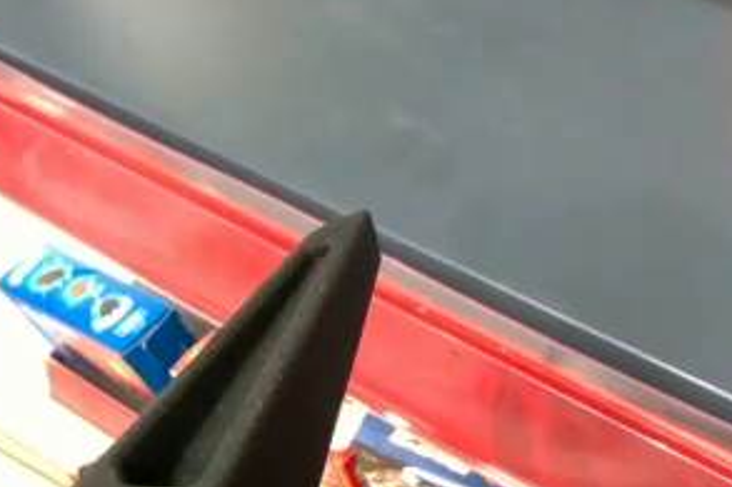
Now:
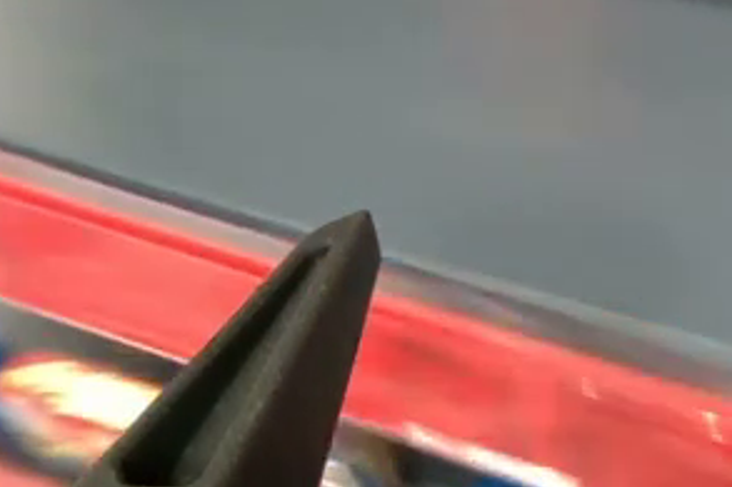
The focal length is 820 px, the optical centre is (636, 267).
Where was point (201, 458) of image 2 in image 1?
on the gripper
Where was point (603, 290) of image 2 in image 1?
out of view
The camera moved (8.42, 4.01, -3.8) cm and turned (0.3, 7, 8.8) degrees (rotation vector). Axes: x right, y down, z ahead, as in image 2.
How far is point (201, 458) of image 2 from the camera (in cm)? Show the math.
Same point in image 1: it moves with the camera, so can't triangulate
Estimated depth ≈ 8.2 cm
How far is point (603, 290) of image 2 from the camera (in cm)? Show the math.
Same point in image 1: out of view, so can't triangulate
Estimated depth ≈ 19.4 cm
